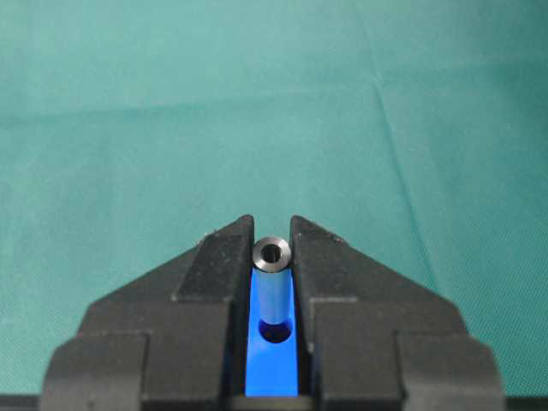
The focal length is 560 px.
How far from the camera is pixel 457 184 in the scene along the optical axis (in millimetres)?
305

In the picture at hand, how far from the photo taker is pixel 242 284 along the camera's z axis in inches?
4.73

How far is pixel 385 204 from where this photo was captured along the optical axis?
30.0 cm

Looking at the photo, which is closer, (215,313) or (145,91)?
(215,313)

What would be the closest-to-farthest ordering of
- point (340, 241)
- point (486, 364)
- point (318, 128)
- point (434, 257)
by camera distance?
point (486, 364) → point (340, 241) → point (434, 257) → point (318, 128)

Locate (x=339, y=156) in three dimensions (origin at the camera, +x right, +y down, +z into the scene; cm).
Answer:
(3.9, -3.3, 31.6)

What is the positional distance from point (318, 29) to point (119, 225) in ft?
0.606

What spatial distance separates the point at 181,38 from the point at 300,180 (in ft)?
0.443

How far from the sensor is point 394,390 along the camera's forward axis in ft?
0.256

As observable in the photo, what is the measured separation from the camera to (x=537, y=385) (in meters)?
0.250

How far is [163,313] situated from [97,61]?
30.5 centimetres

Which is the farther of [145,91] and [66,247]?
[145,91]

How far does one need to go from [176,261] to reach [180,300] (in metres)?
0.019

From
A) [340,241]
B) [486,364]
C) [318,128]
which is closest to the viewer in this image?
[486,364]

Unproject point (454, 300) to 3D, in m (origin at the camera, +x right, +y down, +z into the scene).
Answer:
(0.090, 0.042, 0.272)

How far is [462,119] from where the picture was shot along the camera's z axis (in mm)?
328

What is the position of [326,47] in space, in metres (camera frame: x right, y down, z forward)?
(0.036, -0.107, 0.359)

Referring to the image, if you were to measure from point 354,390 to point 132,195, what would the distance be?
24.5 centimetres

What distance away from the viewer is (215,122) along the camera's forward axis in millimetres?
330

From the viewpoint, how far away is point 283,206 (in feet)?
0.985

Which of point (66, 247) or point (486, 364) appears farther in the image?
point (66, 247)

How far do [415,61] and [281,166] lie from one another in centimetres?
11.7

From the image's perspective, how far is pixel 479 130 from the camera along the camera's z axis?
323 millimetres
